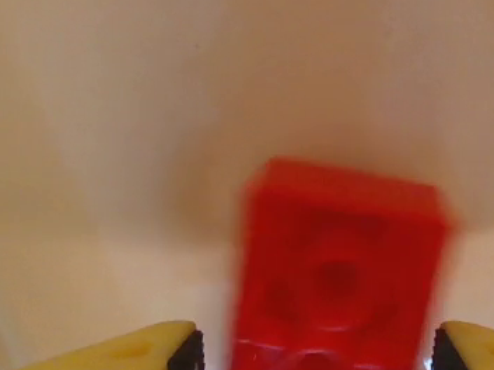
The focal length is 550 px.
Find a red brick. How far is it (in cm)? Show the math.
Location: (340, 278)
Edge pixels: (234, 317), (421, 338)
Size in the image = √((421 − 234)² + (338 − 317)²) = 188 px
Real size ≈ 3.0 cm
Distance from the camera = focal length × real size / size in the image = 550 × 3.0 / 188 = 8.8 cm
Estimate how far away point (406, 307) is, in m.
0.09
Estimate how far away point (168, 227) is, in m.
0.11
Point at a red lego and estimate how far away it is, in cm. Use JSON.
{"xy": [332, 325], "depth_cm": 8.5}
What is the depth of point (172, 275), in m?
0.11
